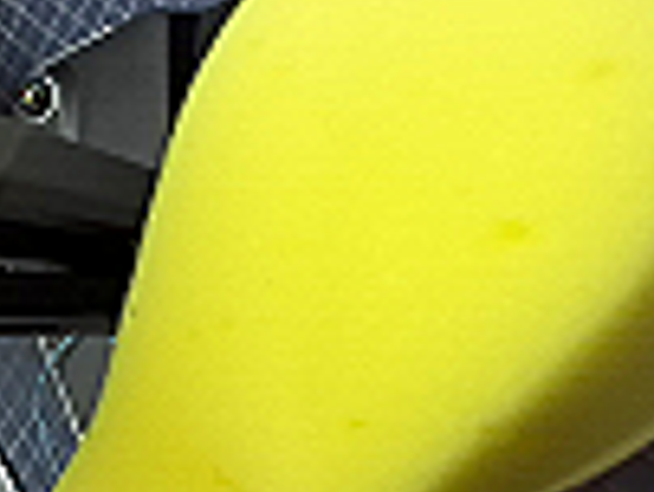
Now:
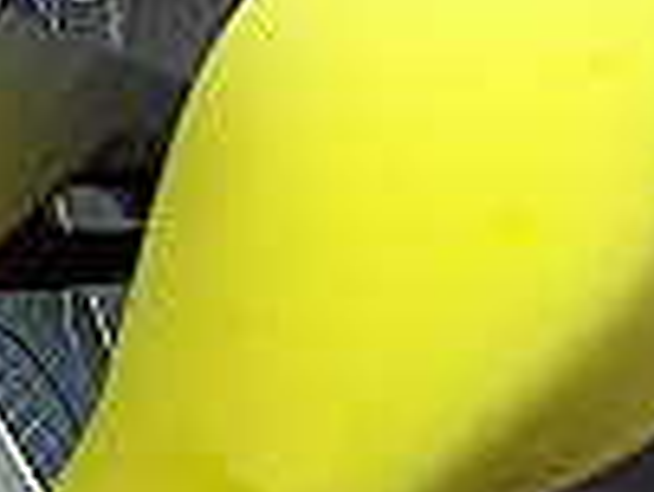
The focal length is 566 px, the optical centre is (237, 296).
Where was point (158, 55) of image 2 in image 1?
[111, 142]
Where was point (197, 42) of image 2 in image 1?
[142, 123]
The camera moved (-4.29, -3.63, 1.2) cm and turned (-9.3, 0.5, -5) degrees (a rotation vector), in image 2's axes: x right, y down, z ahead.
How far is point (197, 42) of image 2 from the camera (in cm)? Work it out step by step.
Match in image 1: (142, 123)
Lens distortion: small
Corrected for the turn = (142, 123) rotated by (9.3, -0.5, 5) degrees = (151, 7)
Disparity in x = 151 − 197 = -46 px
Pixels from centre = 151 − 237 = -86 px
Depth = (focal length × move right − pixels from centre × move ahead) / disparity = (566 × (-4.29) − (-86) × 1.2) / (-46) = (-2428.14 − (-103.2)) / (-46) = -2324.94 / (-46) = 50.5 cm
